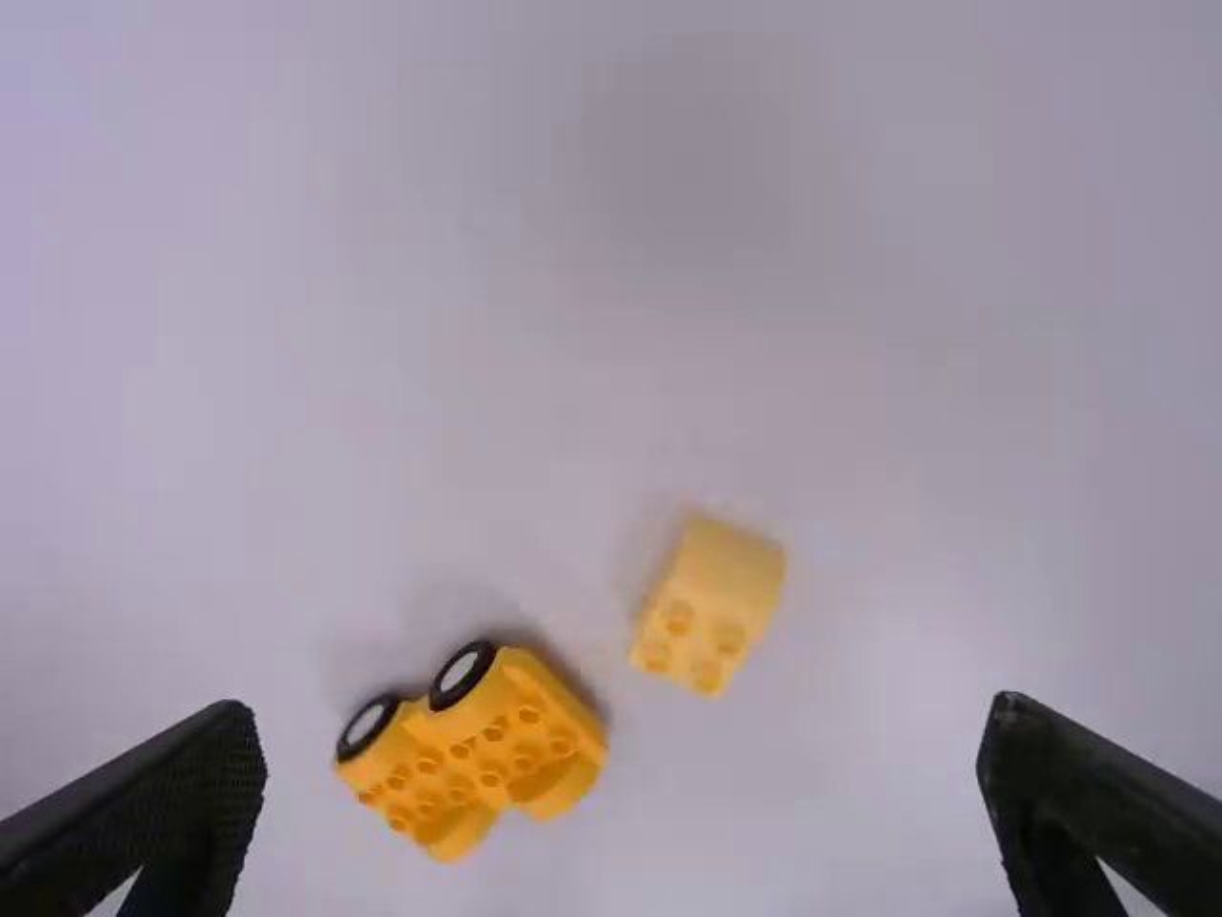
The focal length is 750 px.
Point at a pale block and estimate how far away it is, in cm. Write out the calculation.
Location: (713, 608)
Opposite edges: (677, 682), (742, 525)
Apparent size = √((742 − 677)² + (682 − 525)²) = 170 px
True size ≈ 5.3 cm
Depth = focal length × true size ÷ apparent size = 750 × 5.3 ÷ 170 = 23.4 cm
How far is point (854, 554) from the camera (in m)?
0.228
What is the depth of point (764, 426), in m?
0.214
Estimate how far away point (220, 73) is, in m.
0.192
